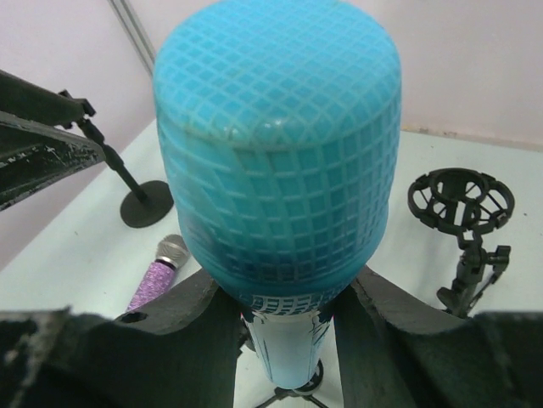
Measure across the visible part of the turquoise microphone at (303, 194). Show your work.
Actual span ~ 4.3 cm
Opposite edges: (172, 194), (389, 194)
Span in pixels = 389 - 172 = 217 px
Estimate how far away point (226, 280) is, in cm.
8.2
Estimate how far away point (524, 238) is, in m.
0.505
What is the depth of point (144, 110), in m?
0.951
